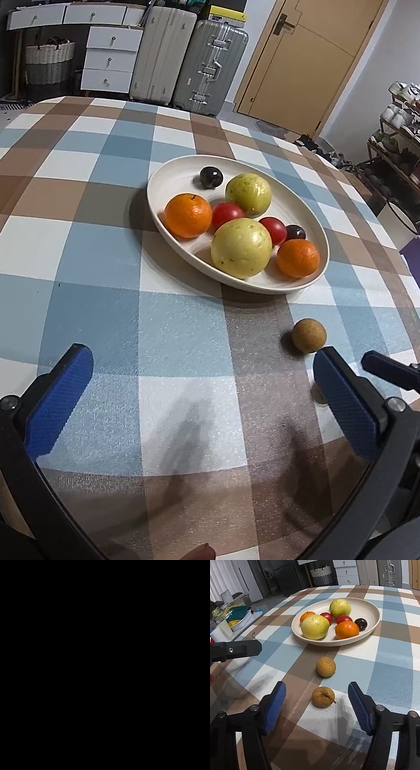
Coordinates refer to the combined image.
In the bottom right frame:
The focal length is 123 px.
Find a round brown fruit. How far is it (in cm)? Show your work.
Pixel: (326, 666)
Edges: (326, 656), (326, 677)
Span in pixels = 677 - 656 = 21 px
Actual span ≈ 2.9 cm
Depth = focal length × actual span / span in pixels = 123 × 2.9 / 21 = 17.0 cm
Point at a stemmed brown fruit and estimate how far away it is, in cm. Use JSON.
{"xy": [323, 697], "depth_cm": 13.2}
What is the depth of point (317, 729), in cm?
12.5
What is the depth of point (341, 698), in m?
0.15
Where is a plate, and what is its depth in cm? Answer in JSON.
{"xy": [375, 611], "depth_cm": 23.8}
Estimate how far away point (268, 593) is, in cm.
263.0
